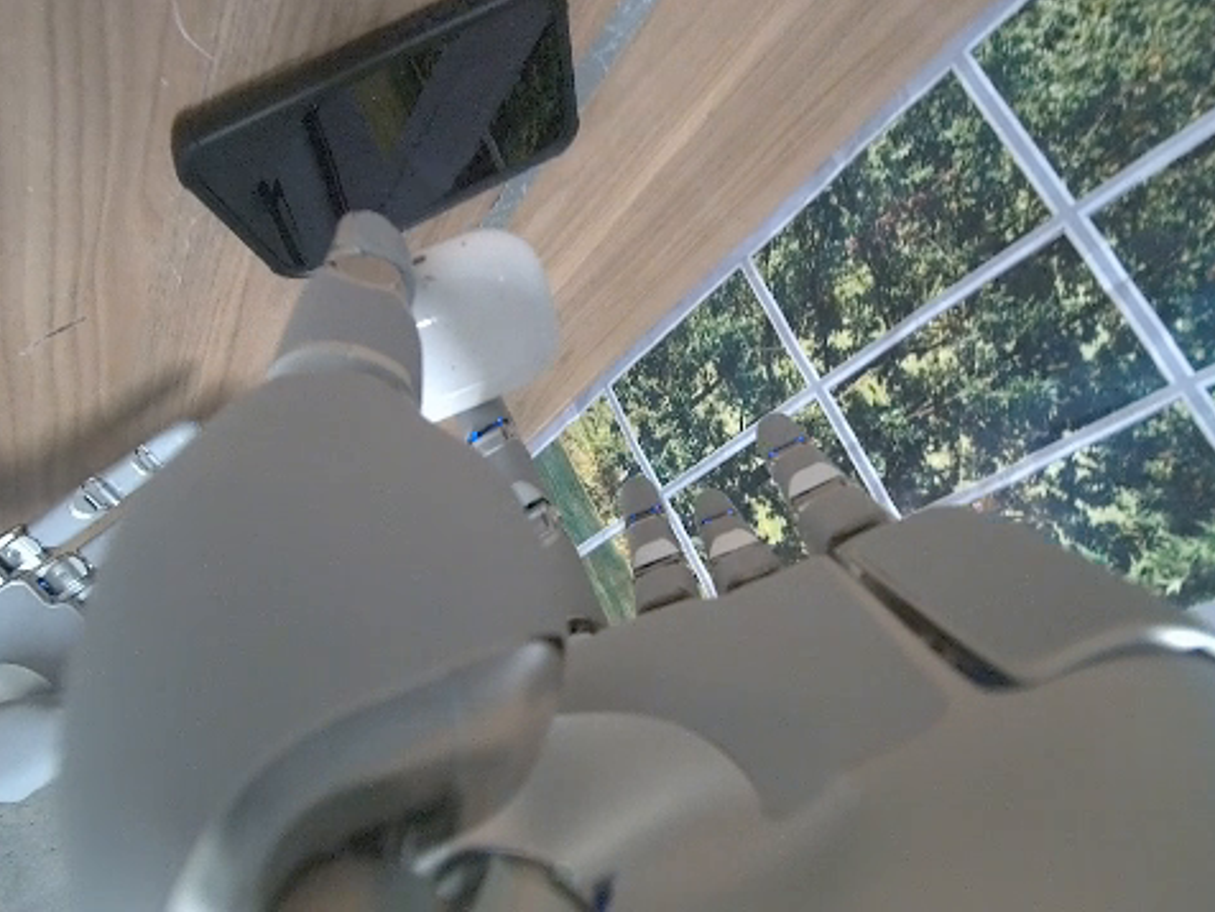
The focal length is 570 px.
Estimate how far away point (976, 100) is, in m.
0.402
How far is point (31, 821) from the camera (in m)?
0.617
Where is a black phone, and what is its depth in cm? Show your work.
Pixel: (386, 118)
Edges: (209, 209), (571, 48)
Apparent size = √((571 - 209)² + (209 - 48)²) = 396 px
Real size ≈ 16.7 cm
Depth = focal length · real size / apparent size = 570 · 16.7 / 396 = 24.0 cm
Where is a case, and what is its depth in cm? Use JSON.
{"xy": [481, 310], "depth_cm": 14.8}
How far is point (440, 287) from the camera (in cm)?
14.2
